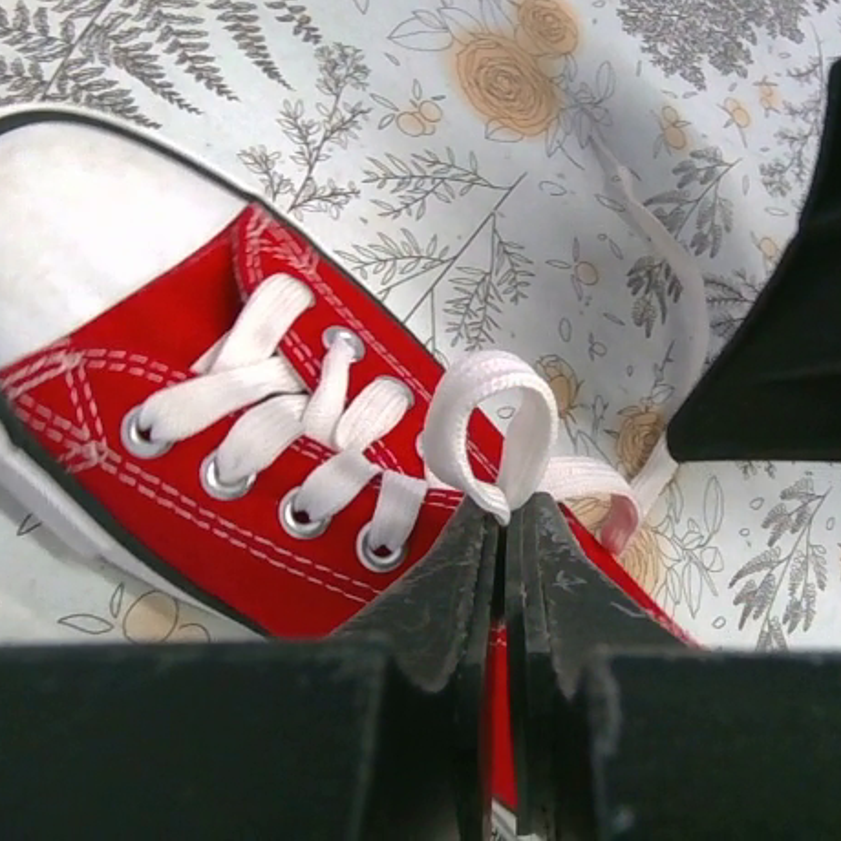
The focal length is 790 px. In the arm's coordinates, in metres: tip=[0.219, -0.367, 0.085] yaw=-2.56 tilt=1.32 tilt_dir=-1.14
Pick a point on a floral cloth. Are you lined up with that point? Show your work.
Floral cloth: pixel (404, 90)
Spot straight below the gripper: (385, 576)
Error right in the image ≈ -0.007 m (as if seen from straight overhead; perspective puts the point's pixel right of the landing spot)
Error up in the image ≈ 0.161 m
Image right, in the arm's axes = (cos(yaw), sin(yaw)) = (cos(-2.56), sin(-2.56)) = (-0.836, -0.549)
Image up, in the arm's axes = (-sin(yaw), cos(yaw)) = (0.549, -0.836)
Move = error right * image right + error up * image up = -0.007 * (-0.836, -0.549) + 0.161 * (0.549, -0.836) = (0.094, -0.131) m
New position = tip + move = (0.219, -0.367) + (0.094, -0.131) = (0.313, -0.498) m
Length of the move = sqrt(0.094^2 + (-0.131)^2) = 0.161 m
Lined up (within 0.02 m)? 0.161 >= 0.02, so no
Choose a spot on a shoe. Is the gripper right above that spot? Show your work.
Shoe: pixel (183, 388)
Spot straight below the gripper: (385, 576)
Error right in the image ≈ -0.059 m
Error up in the image ≈ 0.021 m
Image right, in the arm's axes = (cos(yaw), sin(yaw)) = (cos(-2.56), sin(-2.56)) = (-0.836, -0.549)
Image up, in the arm's axes = (-sin(yaw), cos(yaw)) = (0.549, -0.836)
Move = error right * image right + error up * image up = -0.059 * (-0.836, -0.549) + 0.021 * (0.549, -0.836) = (0.061, 0.015) m
New position = tip + move = (0.219, -0.367) + (0.061, 0.015) = (0.280, -0.352) m
Length of the move = sqrt(0.061^2 + 0.015^2) = 0.063 m
Lined up (within 0.02 m)? 0.063 >= 0.02, so no
